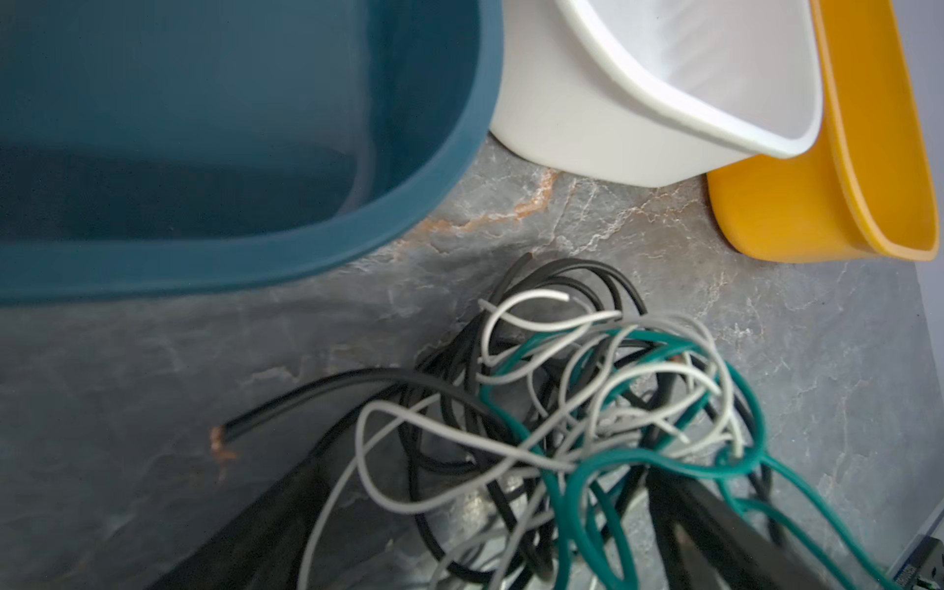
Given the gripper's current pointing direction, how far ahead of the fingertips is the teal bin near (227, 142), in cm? 4.4 centimetres
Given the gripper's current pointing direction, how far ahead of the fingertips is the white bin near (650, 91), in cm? 4.1 centimetres
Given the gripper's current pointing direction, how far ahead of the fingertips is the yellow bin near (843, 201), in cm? 9.3 centimetres
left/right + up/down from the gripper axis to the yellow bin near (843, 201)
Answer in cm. 17.3 centimetres right, 5.3 centimetres up
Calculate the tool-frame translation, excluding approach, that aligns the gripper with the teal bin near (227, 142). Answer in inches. 2.8 inches left, 3.2 inches up
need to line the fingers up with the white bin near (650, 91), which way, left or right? right
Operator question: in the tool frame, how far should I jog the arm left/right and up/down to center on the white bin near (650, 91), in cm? 4.8 centimetres right, 9.2 centimetres up
